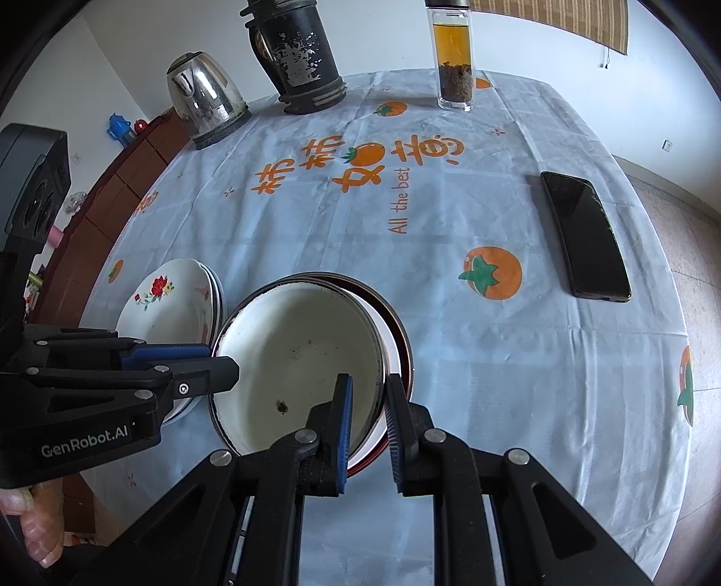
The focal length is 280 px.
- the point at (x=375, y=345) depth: 12.4 cm
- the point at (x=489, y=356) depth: 18.7 cm
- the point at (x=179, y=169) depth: 47.8 cm
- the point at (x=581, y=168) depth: 24.4 cm
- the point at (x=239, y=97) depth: 45.6 cm
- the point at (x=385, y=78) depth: 45.6 cm
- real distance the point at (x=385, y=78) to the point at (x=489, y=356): 61.7 cm
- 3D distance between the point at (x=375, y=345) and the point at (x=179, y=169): 65.9 cm
